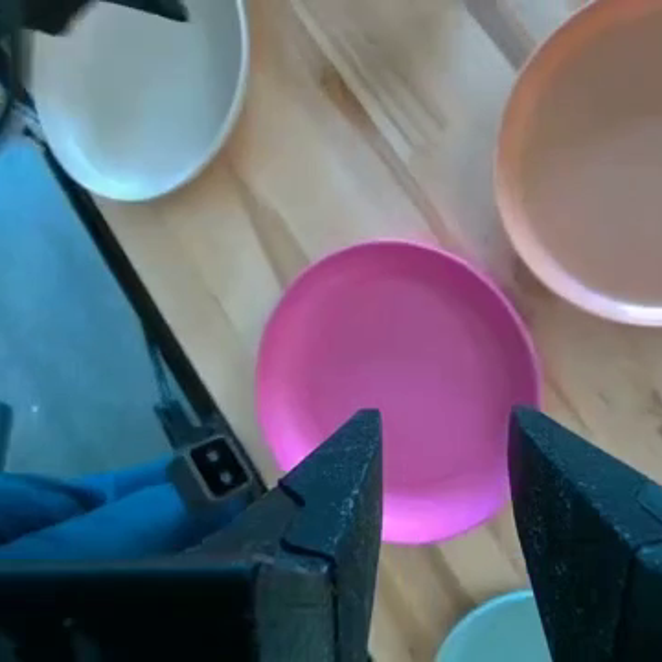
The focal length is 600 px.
How far must I push the gripper forward so the fingertips line up with the magenta plate near <398, 376>? Tell me briefly. -> The magenta plate near <398, 376>: 0.271m.
Could you work out how far sideways the hand has to go to line up with the magenta plate near <398, 376>? Tell me briefly. -> 0.005m left, more or less.
